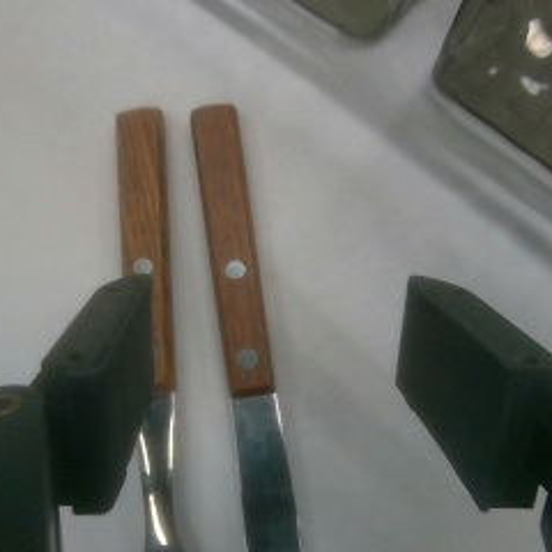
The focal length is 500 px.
Q1. How wide does the handle located at x=224, y=185 measure (millimetres)? Reply in plain English.
A1. Best guess: 13 mm.

Q2. Looking at this photo, what's the depth of the handle located at x=224, y=185 (millimetres)? Reply in plain English.
A2. 162 mm from the camera.

